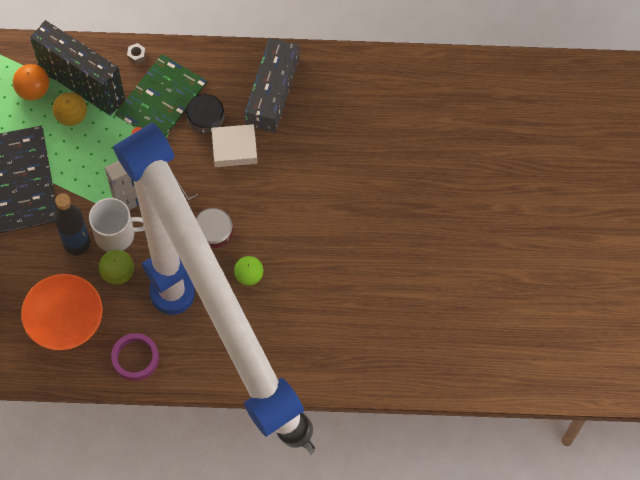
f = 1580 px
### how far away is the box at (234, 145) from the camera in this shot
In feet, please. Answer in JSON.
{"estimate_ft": 11.6}

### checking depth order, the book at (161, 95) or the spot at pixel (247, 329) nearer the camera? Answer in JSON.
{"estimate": "spot at pixel (247, 329)"}

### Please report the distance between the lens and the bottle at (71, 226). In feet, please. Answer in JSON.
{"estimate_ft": 10.9}

